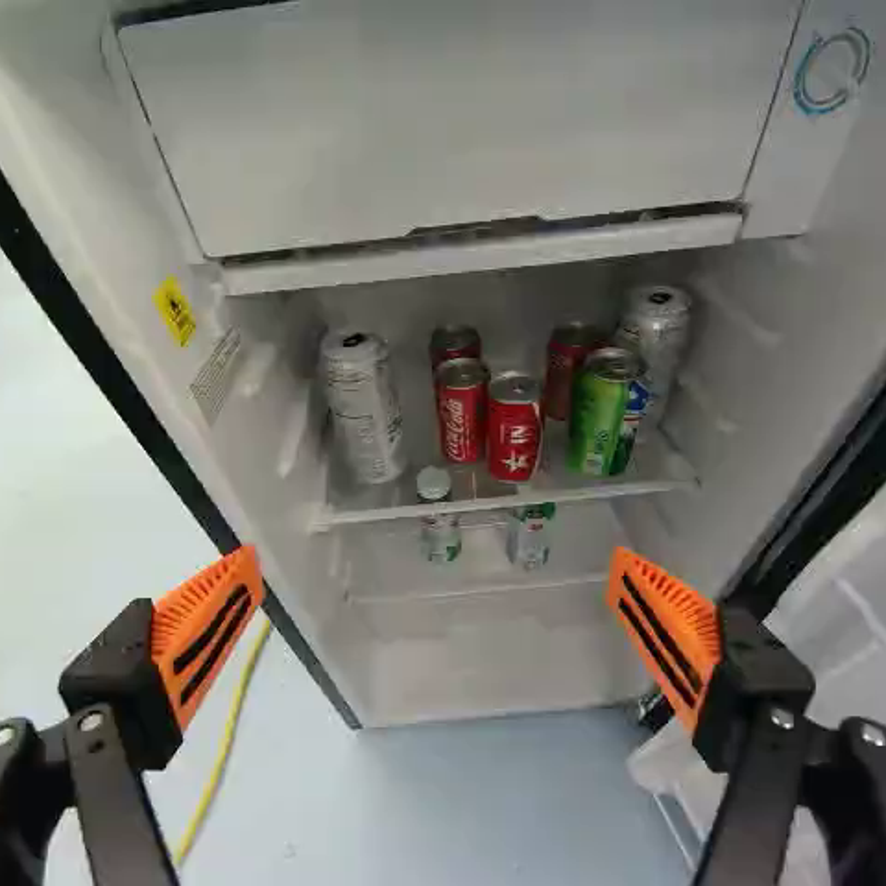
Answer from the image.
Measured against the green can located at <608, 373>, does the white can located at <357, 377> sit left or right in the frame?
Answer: left
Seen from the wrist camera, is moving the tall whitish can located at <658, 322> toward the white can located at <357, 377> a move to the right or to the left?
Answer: left
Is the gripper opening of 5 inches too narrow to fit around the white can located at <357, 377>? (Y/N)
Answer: N
